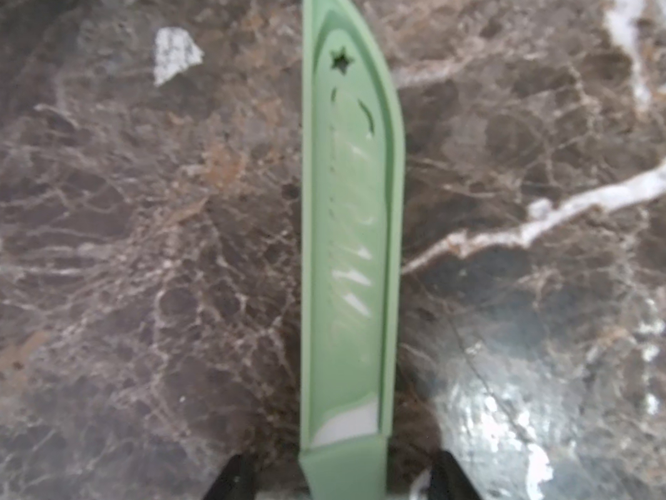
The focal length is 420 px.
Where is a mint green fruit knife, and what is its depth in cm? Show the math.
Pixel: (353, 141)
Opposite edges: (303, 288), (398, 288)
Size in the image = 398 - 303 = 95 px
Real size ≈ 2.0 cm
Distance from the camera = focal length × real size / size in the image = 420 × 2.0 / 95 = 8.8 cm
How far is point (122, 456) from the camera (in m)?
0.095
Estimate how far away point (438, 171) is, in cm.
8.3
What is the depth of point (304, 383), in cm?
8.9
